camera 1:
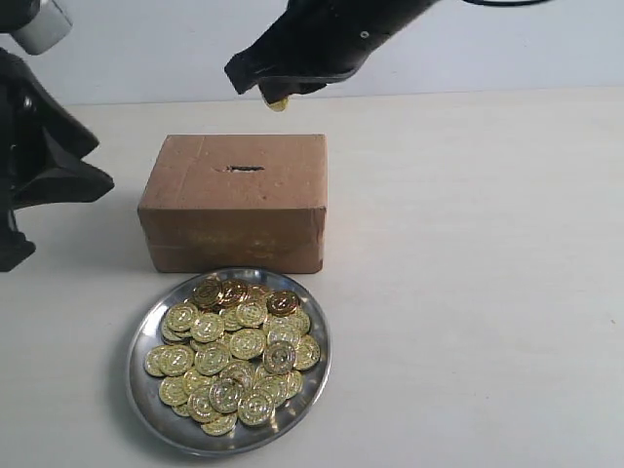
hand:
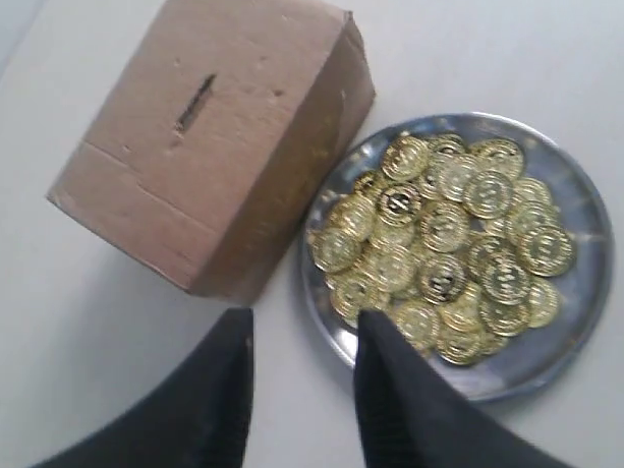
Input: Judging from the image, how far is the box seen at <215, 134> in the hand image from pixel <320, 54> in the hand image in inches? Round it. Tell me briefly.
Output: ~3 inches
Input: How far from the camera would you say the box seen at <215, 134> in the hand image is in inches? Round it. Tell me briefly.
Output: Looks like 12 inches.
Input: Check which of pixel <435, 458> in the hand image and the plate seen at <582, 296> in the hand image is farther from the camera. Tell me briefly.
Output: The plate seen at <582, 296> in the hand image is farther.
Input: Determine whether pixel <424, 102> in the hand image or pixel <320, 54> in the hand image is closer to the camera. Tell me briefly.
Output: Pixel <320, 54> in the hand image is closer to the camera.
